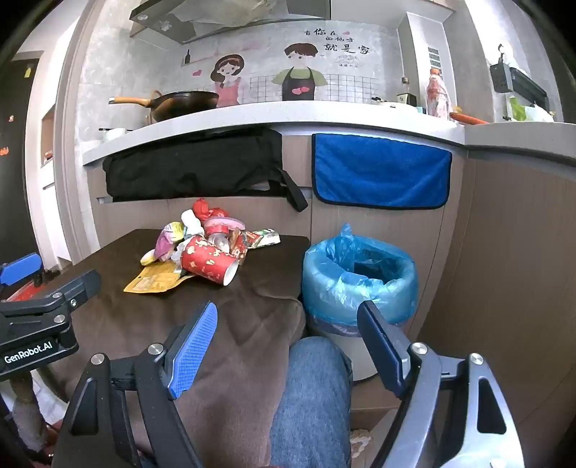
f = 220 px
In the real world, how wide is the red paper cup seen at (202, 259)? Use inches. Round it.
2 inches.
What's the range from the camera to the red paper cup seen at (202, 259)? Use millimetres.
337 millimetres.
